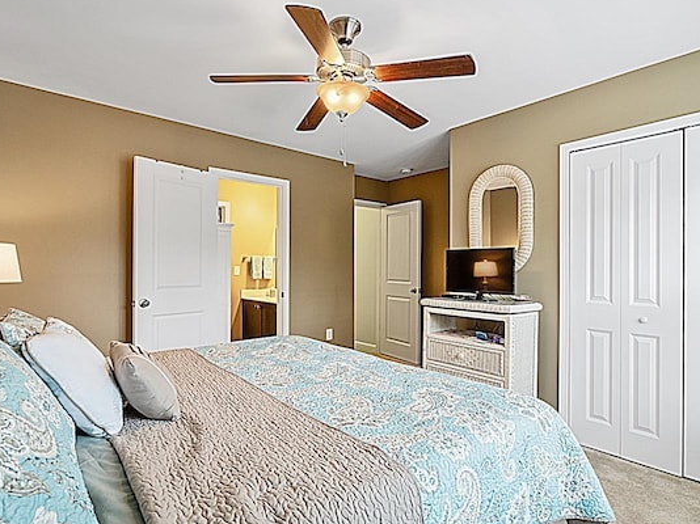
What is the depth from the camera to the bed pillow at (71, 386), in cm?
122.4
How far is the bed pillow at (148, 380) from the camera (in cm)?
134.5
